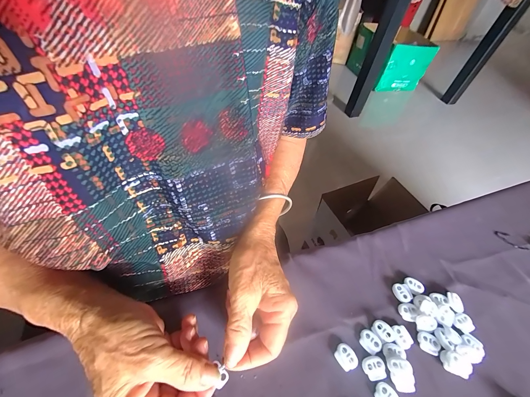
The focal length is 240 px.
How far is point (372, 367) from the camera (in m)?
0.233
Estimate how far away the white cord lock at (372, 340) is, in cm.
24.9
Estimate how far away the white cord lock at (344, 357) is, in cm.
23.9
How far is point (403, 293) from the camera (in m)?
0.283
